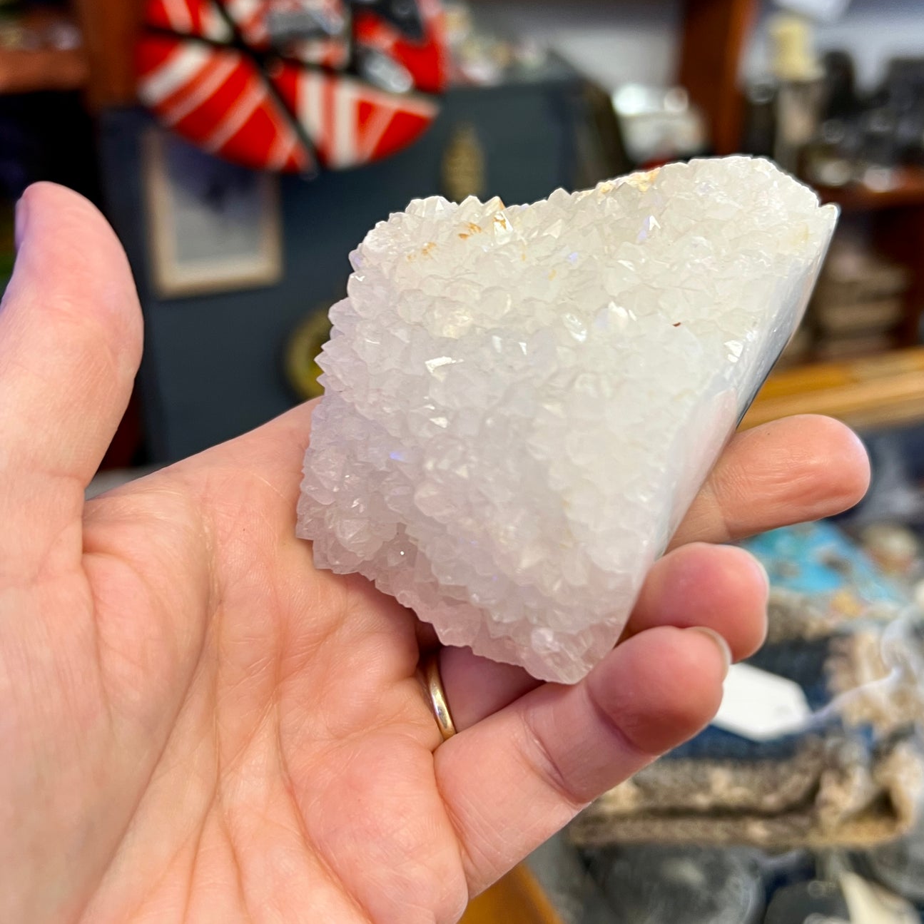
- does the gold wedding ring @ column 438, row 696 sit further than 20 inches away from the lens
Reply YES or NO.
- NO.
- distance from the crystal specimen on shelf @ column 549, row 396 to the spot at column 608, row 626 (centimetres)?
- Approx. 3.7 centimetres.
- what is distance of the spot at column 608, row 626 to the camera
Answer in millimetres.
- Approx. 232 millimetres.
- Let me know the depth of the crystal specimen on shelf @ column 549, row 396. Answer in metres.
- Approx. 0.233 metres.
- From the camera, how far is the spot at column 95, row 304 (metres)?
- Approx. 0.242 metres.
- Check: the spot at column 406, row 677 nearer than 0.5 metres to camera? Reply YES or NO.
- YES.
